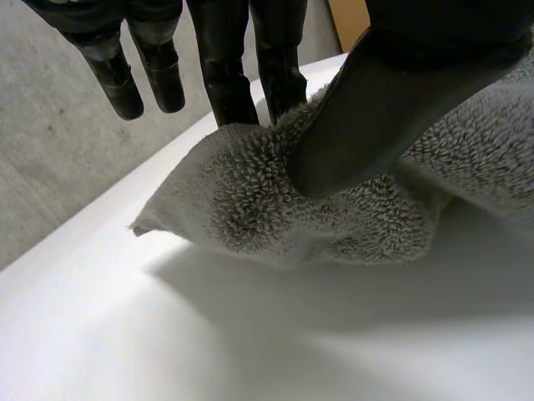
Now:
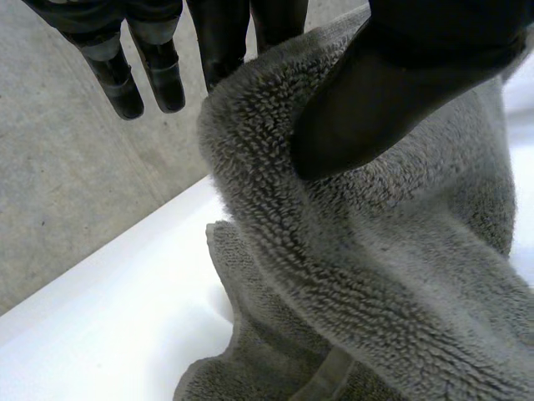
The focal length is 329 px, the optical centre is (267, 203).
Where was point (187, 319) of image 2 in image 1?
[79, 382]
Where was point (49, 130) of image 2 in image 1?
out of view
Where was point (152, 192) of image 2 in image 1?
[42, 213]
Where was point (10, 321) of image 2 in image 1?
out of view
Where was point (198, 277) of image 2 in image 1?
[97, 320]
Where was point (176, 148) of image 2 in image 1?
[69, 157]
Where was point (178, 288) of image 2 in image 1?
[70, 338]
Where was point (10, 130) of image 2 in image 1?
out of view
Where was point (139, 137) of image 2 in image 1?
[15, 147]
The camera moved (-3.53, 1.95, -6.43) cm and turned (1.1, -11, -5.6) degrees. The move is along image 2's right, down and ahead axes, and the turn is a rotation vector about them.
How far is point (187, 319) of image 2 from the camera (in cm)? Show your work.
In image 1: (79, 382)
Lens distortion: small
Without the rotation = (79, 382) rotated by (-1.1, 11, 5.6) degrees = (139, 359)
Parallax in x = 139 - 187 = -48 px
Pixels from centre = 139 - 267 = -128 px
Depth = (focal length * move right - pixels from centre * move ahead) / parallax = (329 * (-3.53) - (-128) * (-6.43)) / (-48) = (-1161.37 - 823.04) / (-48) = -1984.41 / (-48) = 41.3 cm
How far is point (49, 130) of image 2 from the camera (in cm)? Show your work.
In image 1: out of view, so can't triangulate
Depth by eye: about 59.9 cm
